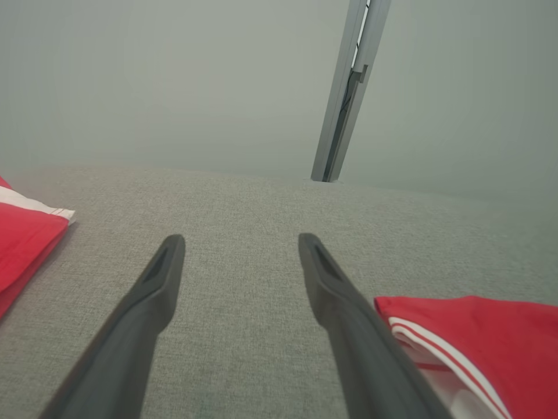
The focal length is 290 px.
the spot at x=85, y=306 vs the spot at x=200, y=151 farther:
spot at x=200, y=151
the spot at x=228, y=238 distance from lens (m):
0.265
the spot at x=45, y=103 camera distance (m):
0.606
